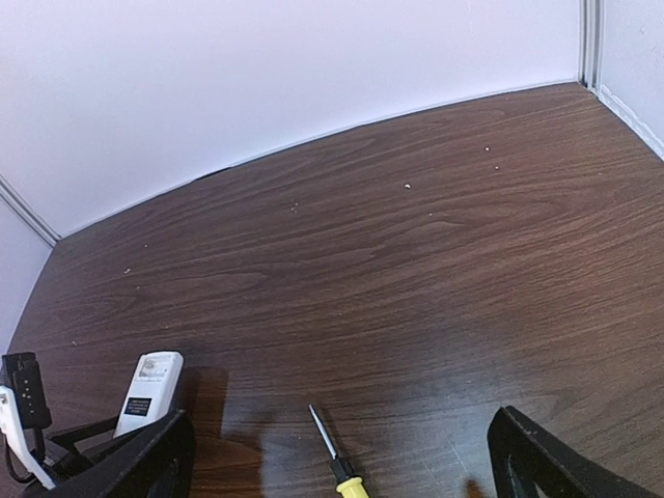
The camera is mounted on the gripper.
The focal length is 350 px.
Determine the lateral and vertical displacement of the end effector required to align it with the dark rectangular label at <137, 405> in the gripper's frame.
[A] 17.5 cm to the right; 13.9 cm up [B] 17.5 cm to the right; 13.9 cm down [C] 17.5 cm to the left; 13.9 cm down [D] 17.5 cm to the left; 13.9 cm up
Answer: C
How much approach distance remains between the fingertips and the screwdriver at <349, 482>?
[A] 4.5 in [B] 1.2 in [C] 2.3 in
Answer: C
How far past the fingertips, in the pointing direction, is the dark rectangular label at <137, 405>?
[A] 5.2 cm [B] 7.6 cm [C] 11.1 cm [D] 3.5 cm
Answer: C
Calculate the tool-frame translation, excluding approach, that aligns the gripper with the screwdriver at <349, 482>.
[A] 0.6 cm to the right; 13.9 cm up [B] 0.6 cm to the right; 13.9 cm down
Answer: B
